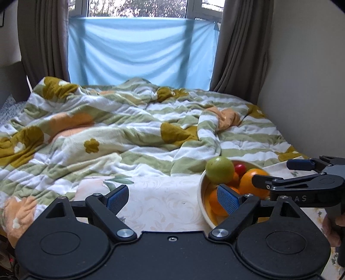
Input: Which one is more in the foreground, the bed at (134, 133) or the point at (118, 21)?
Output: the bed at (134, 133)
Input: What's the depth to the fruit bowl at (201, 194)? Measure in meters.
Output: 0.260 m
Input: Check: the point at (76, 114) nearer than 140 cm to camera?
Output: yes
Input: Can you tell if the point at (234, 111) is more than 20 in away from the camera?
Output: yes
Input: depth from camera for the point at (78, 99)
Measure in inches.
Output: 26.3 in
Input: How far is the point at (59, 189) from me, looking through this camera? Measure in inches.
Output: 17.2 in
